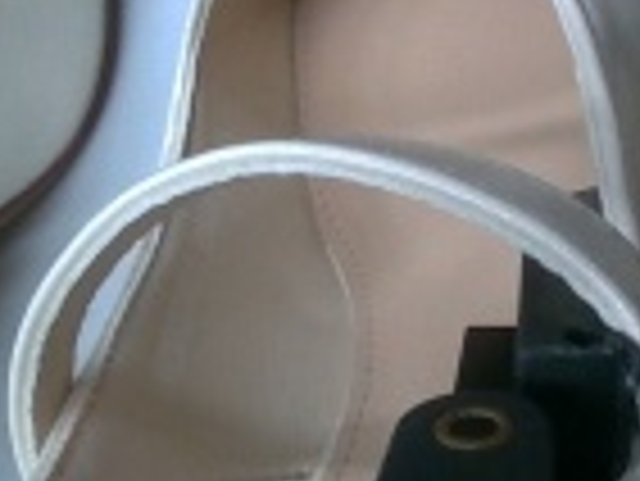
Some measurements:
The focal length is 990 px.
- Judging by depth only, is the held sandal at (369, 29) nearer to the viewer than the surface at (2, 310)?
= yes
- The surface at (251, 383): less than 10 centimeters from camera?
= no
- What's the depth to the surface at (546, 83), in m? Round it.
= 0.15
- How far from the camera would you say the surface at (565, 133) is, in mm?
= 151
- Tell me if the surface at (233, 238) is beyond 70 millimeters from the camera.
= yes
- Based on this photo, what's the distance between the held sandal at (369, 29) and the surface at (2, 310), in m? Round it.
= 0.16
